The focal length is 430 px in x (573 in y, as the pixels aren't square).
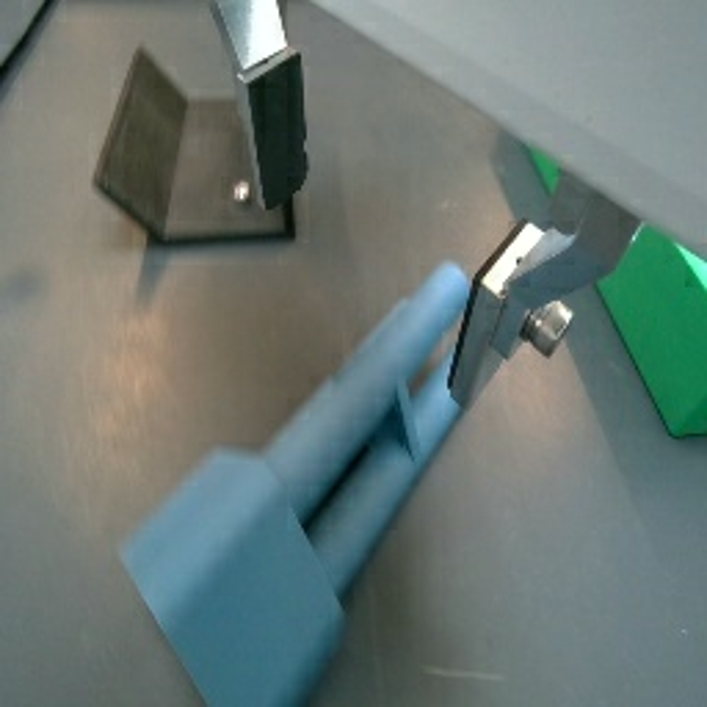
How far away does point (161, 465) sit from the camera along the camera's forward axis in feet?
0.624

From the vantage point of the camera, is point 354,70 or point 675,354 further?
point 354,70

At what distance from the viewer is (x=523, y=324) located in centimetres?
11.6

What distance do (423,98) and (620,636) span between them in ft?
1.007

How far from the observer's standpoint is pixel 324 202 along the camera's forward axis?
28.2cm

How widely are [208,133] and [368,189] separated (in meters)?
0.117

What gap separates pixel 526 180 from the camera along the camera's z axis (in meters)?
0.302

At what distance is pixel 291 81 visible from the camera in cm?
15.3

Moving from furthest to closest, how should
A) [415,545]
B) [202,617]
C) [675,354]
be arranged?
1. [675,354]
2. [415,545]
3. [202,617]

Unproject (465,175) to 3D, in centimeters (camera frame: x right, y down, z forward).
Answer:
(8.4, -9.4, 30.3)

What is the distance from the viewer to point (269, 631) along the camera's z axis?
12.0 centimetres

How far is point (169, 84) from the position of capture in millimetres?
310

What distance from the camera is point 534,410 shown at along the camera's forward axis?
0.693 ft

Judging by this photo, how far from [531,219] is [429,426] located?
0.157m

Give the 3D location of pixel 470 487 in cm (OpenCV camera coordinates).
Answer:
(5.6, 4.5, 19.0)

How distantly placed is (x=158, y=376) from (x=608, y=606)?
0.695 feet

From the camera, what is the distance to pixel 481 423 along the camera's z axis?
0.677 ft

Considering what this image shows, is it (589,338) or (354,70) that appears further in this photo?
(354,70)

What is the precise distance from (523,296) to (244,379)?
0.142m

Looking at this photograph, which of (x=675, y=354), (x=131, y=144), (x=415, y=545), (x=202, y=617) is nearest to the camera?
(x=202, y=617)

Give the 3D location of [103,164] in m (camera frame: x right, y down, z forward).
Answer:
(-0.131, -0.077, 0.232)

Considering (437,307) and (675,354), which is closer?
(437,307)

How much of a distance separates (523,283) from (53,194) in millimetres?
295
